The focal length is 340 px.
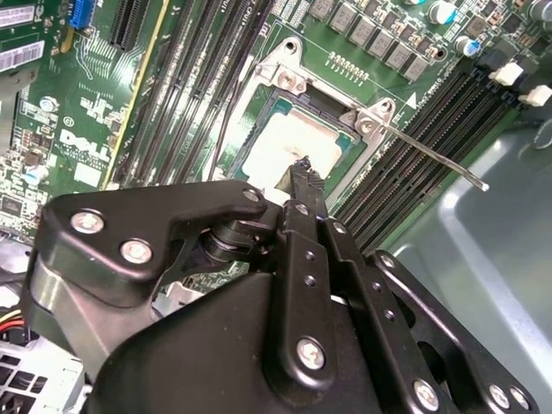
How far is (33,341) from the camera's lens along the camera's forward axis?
241 millimetres

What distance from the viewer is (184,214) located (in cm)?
8.8

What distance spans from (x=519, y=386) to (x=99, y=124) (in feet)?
0.657

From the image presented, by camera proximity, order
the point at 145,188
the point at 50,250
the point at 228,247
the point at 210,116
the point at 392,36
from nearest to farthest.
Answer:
1. the point at 50,250
2. the point at 145,188
3. the point at 228,247
4. the point at 392,36
5. the point at 210,116

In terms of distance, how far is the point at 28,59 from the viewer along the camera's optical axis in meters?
0.124

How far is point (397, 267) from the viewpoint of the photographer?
0.120 m

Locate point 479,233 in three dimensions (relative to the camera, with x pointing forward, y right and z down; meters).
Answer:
(0.174, 0.105, 0.014)

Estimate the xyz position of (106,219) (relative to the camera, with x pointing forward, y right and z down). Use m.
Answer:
(0.072, -0.036, 0.003)

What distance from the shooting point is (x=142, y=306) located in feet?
0.229

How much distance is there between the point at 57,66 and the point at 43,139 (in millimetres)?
42

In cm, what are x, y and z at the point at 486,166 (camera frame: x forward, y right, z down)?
(18.7, 11.7, -2.2)

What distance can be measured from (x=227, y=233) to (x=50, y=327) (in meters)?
0.051

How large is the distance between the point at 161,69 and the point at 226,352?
0.451ft

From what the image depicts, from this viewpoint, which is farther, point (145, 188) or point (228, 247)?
point (228, 247)

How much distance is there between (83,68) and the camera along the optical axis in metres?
0.161

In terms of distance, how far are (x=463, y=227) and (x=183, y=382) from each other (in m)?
0.175

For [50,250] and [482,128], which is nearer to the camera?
[50,250]

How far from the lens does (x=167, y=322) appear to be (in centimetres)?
6.4

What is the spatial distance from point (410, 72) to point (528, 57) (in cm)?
5.5

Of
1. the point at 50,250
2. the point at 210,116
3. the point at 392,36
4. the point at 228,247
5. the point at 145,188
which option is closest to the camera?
the point at 50,250

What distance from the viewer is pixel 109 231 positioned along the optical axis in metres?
0.070

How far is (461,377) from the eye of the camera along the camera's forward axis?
0.287ft

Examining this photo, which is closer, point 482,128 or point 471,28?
point 471,28
